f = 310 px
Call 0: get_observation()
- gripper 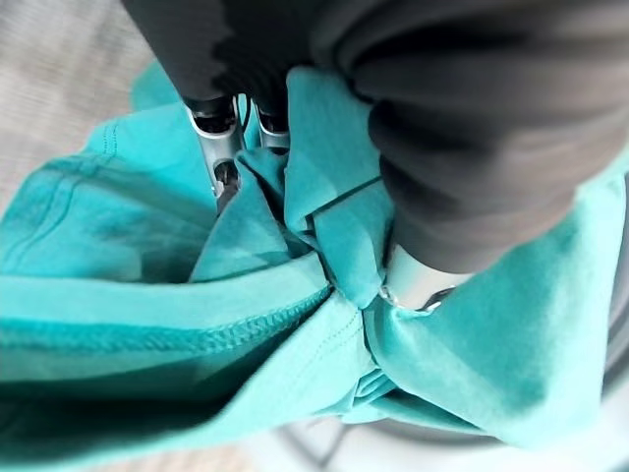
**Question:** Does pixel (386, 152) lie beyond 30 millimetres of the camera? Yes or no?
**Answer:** yes

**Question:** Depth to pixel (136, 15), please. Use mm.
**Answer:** 64 millimetres

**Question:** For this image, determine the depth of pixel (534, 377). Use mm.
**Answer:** 89 millimetres

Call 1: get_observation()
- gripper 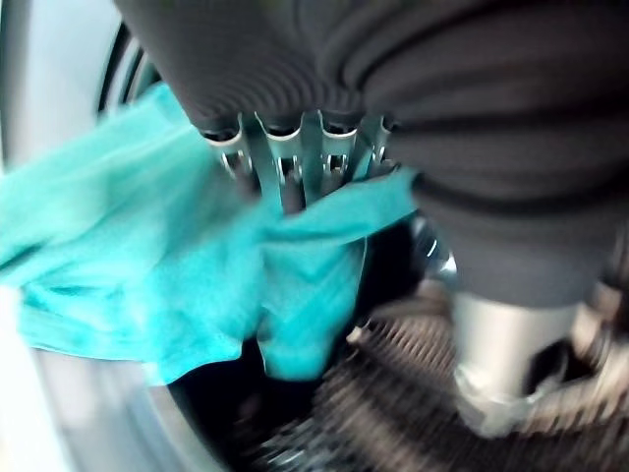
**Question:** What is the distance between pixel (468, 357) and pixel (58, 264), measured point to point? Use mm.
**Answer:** 146 millimetres

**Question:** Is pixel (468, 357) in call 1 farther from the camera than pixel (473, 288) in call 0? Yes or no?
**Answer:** no

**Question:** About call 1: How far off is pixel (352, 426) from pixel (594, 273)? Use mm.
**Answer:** 85 millimetres

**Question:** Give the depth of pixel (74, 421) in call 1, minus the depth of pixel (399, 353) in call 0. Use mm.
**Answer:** 48 millimetres

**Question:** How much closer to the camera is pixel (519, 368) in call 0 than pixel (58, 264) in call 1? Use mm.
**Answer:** 30 millimetres

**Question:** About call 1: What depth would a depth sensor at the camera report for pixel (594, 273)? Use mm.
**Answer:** 53 millimetres

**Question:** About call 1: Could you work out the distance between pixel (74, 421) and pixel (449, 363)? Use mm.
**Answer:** 180 millimetres

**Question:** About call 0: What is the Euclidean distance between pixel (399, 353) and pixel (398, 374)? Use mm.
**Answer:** 10 millimetres

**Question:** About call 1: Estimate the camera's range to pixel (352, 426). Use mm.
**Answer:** 105 millimetres

